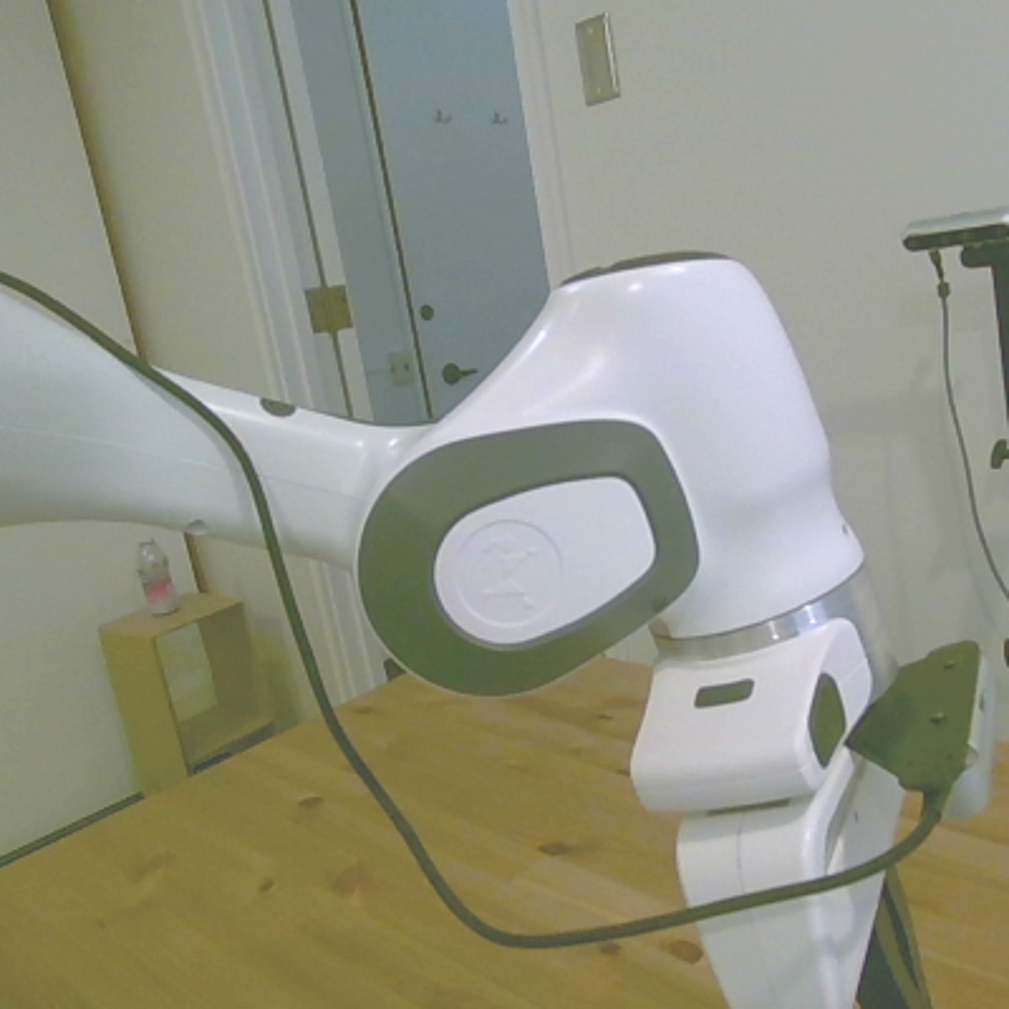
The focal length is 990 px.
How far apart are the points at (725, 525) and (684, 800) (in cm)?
9.1
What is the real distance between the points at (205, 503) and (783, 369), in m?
0.233
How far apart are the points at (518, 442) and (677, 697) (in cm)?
10.8
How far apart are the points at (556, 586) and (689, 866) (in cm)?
10.1
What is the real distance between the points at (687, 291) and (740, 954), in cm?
21.5
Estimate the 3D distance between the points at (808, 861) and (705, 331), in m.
0.171
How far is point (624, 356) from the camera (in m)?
0.326
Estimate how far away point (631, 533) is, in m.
0.314
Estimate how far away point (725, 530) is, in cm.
33.6
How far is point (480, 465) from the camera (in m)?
0.307
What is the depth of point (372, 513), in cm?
31.4
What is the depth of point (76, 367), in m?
0.354
